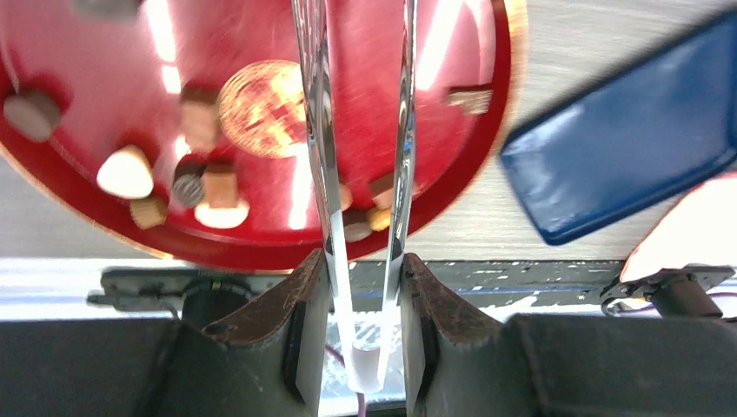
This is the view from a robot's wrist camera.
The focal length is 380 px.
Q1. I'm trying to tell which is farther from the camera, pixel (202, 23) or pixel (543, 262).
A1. Pixel (543, 262).

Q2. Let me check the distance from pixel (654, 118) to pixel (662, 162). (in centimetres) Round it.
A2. approx 7 cm

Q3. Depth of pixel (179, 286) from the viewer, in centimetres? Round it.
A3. Roughly 36 cm.

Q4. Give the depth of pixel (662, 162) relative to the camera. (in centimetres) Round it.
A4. About 34 cm from the camera.

